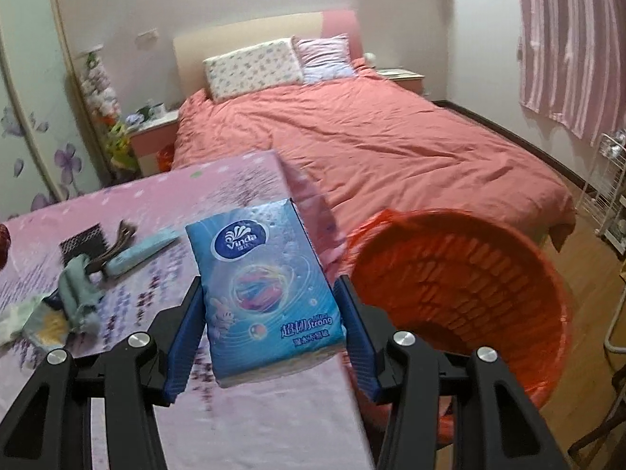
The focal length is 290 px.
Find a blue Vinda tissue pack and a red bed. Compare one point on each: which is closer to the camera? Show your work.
Blue Vinda tissue pack: pixel (264, 276), depth ≈ 10.4 cm
Red bed: pixel (369, 138), depth ≈ 113.1 cm
Comparison: 10.4 < 113.1
Answer: blue Vinda tissue pack
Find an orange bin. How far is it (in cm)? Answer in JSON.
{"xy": [464, 281], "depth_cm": 35.3}
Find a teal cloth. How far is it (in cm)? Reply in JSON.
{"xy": [77, 290], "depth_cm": 25.3}
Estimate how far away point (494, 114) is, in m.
2.003
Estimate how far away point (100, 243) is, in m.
0.373
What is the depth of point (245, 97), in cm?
188.8
